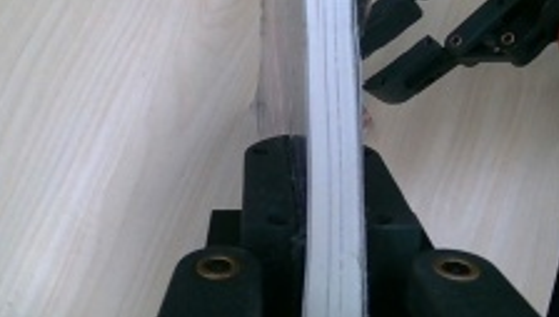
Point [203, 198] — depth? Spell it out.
Thirty-three centimetres.
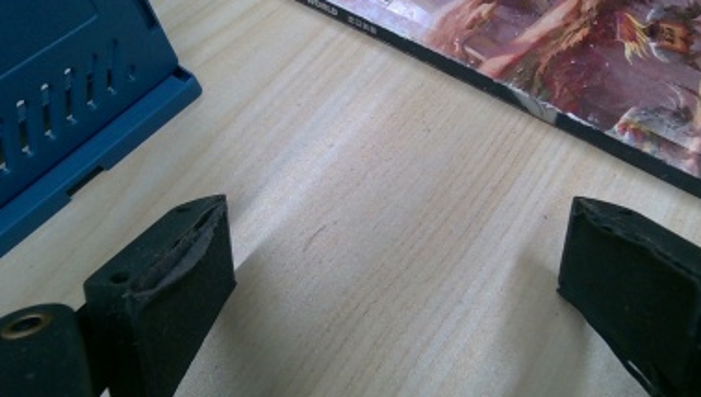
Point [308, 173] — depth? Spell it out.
Twelve centimetres.
